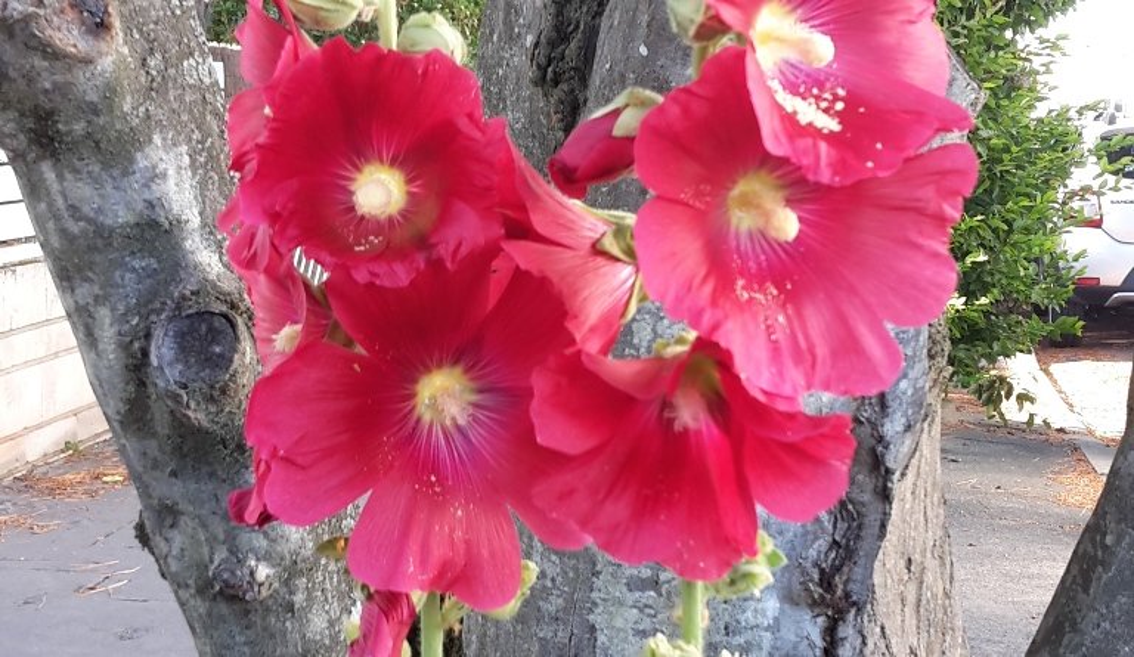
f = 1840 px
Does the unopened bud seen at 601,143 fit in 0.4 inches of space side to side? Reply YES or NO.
NO

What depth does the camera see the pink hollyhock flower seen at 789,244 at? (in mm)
I'd say 531 millimetres.

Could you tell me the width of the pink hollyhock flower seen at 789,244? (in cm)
It's about 9.4 centimetres across.

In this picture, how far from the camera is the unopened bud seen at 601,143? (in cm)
The camera is 53.6 centimetres from the unopened bud seen at 601,143.

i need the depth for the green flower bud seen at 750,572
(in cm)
That's 56.3 centimetres.

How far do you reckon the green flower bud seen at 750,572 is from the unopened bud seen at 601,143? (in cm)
About 13.9 centimetres.

